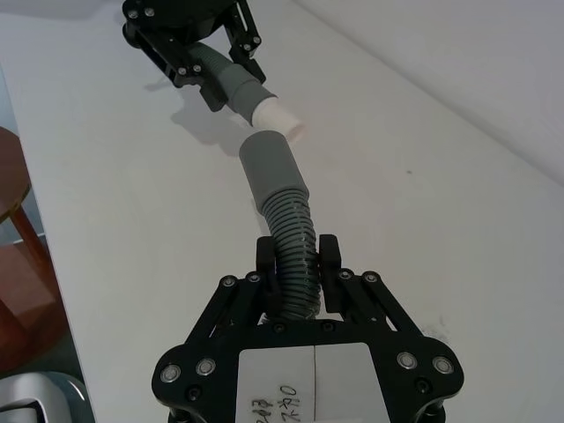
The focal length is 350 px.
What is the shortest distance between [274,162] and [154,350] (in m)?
0.146

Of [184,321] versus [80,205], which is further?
[80,205]

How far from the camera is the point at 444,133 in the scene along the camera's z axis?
0.389 m

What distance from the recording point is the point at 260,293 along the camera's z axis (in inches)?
5.81

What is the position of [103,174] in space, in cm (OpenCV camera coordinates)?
(-16.5, -3.3, 31.5)

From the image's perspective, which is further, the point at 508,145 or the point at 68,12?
the point at 68,12

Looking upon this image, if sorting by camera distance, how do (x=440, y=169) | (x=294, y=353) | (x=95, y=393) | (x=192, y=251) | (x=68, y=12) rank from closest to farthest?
(x=294, y=353)
(x=95, y=393)
(x=192, y=251)
(x=440, y=169)
(x=68, y=12)

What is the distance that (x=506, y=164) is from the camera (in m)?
0.364

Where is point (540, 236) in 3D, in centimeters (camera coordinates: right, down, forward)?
(22.8, 2.2, 30.5)

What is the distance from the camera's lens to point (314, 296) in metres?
0.160

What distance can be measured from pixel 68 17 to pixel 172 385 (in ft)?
1.932

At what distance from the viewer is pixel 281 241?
0.556 feet

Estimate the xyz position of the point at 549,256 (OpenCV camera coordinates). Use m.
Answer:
(0.226, 0.039, 0.292)

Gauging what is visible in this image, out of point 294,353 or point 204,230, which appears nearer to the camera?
point 294,353

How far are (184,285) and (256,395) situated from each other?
0.171 m

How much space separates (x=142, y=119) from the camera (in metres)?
0.366

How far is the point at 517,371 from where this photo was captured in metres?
0.230

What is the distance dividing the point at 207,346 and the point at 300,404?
0.035 metres

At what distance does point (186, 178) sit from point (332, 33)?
364 mm

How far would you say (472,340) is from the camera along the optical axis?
24.1 centimetres

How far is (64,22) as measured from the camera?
486mm

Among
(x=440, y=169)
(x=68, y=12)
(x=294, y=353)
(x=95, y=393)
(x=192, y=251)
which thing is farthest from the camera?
(x=68, y=12)

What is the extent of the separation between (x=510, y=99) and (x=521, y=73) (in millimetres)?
29
